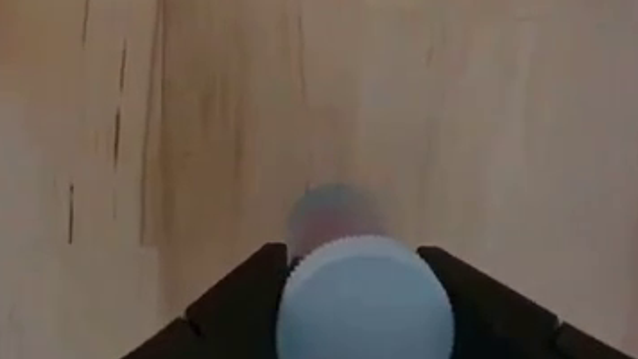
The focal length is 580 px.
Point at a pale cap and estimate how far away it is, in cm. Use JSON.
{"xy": [362, 329], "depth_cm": 8.1}
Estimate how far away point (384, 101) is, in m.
0.147
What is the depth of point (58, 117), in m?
0.138
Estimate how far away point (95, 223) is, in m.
0.143
